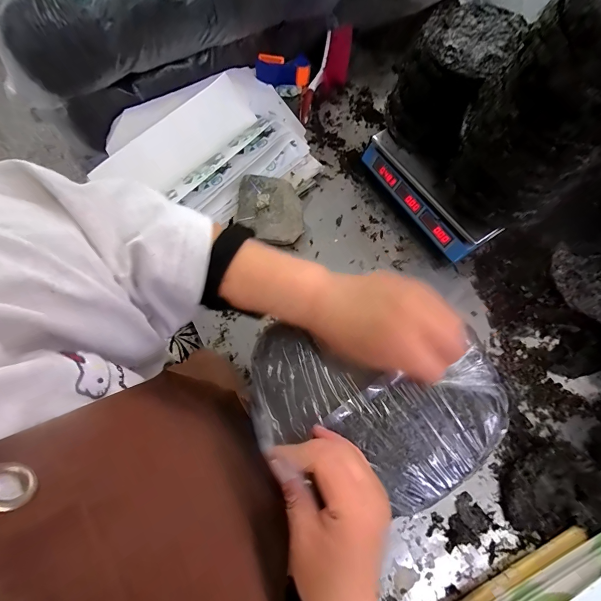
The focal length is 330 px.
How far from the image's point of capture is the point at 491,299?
699 millimetres

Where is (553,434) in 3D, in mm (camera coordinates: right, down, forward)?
(481, 256, 621)

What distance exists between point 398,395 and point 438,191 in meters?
0.547

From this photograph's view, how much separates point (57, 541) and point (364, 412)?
0.209 meters

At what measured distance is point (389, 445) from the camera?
0.269 metres

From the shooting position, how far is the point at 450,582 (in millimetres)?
553

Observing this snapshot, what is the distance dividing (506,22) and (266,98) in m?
0.566

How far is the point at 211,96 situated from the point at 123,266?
811mm

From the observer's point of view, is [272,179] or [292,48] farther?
[292,48]

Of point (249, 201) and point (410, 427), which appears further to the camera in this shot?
point (249, 201)

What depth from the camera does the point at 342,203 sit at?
0.788m

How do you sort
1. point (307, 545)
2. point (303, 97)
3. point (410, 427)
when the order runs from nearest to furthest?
point (307, 545) < point (410, 427) < point (303, 97)

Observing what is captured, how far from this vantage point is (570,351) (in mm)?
654

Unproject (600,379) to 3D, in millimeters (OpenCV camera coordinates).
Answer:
(594, 156, 645)

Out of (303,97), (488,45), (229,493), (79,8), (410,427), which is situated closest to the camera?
(229,493)

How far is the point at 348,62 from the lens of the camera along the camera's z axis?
2.990ft

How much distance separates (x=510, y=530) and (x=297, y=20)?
1.230m

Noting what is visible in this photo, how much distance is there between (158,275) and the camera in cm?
25.0

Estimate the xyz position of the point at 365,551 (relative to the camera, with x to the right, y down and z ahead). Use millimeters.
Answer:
(42, 160, 209)

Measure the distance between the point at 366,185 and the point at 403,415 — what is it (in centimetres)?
65.4

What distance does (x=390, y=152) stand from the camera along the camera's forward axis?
733mm

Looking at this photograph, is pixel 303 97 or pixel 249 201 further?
pixel 303 97

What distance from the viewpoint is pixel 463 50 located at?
0.591 m
